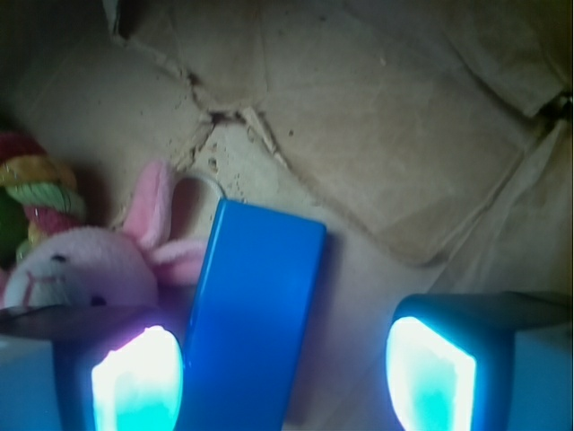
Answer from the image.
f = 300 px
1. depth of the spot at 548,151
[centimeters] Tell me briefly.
Maybe 7.4 centimeters.
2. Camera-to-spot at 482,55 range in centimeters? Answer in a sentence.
The camera is 8.1 centimeters from the spot at 482,55.
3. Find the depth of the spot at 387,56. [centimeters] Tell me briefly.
9.5 centimeters from the camera.
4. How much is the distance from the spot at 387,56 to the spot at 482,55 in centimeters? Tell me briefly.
Just about 2.9 centimeters.
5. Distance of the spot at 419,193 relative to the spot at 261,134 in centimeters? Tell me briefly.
5.1 centimeters or so.
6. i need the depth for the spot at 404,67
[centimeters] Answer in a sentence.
The spot at 404,67 sits about 9.4 centimeters away.
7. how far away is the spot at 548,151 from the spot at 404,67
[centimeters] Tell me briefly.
Roughly 4.9 centimeters.
